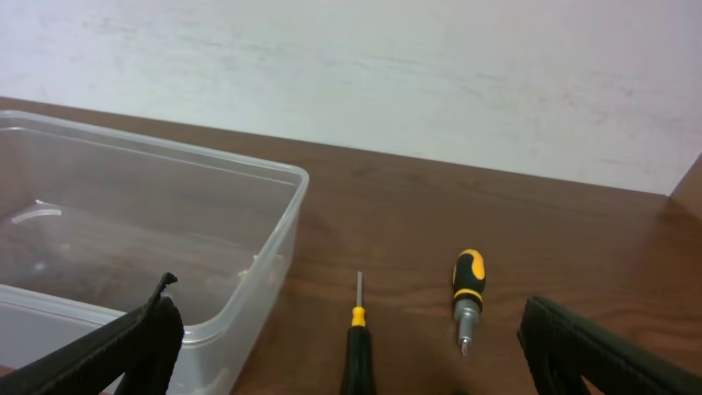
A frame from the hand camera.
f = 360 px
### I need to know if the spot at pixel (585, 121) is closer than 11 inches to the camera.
Nope

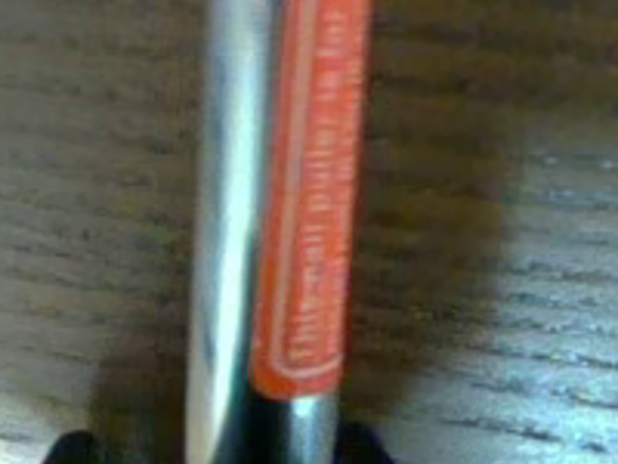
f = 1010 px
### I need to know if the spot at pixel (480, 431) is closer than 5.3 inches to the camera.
Yep

